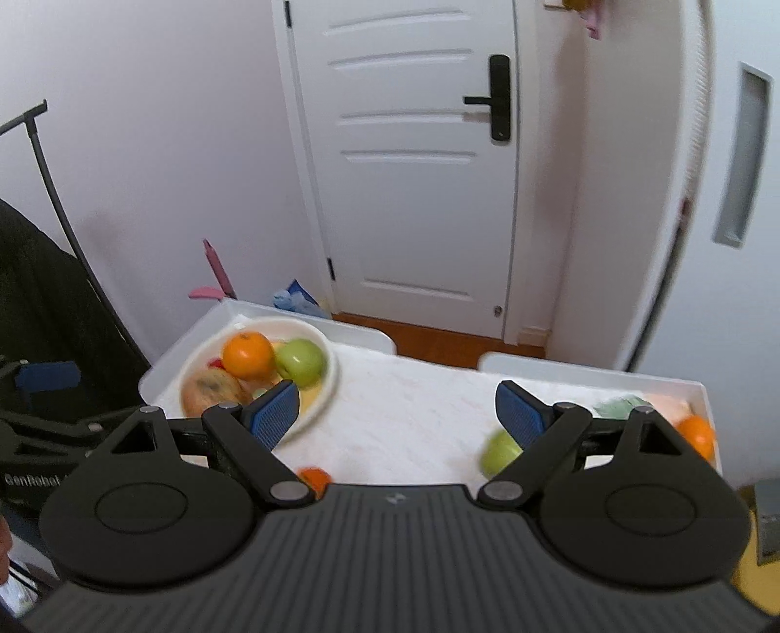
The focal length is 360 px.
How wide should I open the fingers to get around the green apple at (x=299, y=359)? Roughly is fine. 5 cm.
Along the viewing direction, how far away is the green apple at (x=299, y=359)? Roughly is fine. 38 cm.
